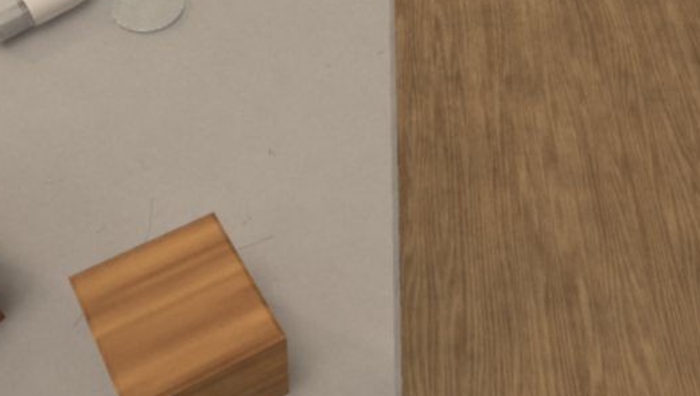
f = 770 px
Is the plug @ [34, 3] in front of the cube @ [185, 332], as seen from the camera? No.
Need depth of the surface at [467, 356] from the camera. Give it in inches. Roughly 34.1in.
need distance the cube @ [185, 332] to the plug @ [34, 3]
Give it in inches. Estimated: 5.9in.
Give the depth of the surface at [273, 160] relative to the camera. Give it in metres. It's about 0.238m away.
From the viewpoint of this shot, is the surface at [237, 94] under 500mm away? Yes.
